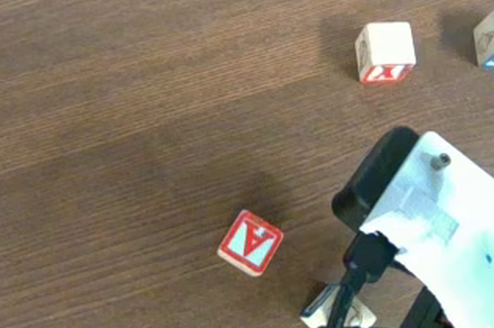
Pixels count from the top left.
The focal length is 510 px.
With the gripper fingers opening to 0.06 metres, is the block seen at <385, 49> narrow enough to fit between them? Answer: Yes.
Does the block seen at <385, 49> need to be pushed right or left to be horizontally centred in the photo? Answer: Left.
